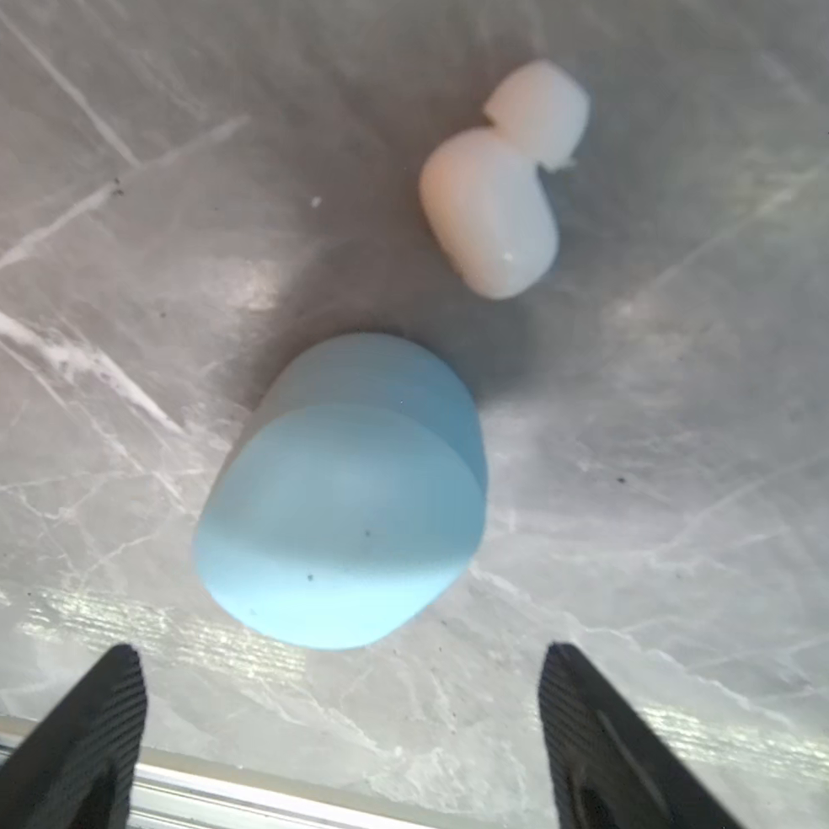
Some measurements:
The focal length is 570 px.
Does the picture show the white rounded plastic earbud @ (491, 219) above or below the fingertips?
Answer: above
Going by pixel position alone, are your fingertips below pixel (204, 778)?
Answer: no
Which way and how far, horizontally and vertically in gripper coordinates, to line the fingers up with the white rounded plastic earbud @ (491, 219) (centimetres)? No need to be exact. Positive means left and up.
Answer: [-2, 7]
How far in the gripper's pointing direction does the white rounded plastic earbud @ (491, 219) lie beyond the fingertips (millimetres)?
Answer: 9
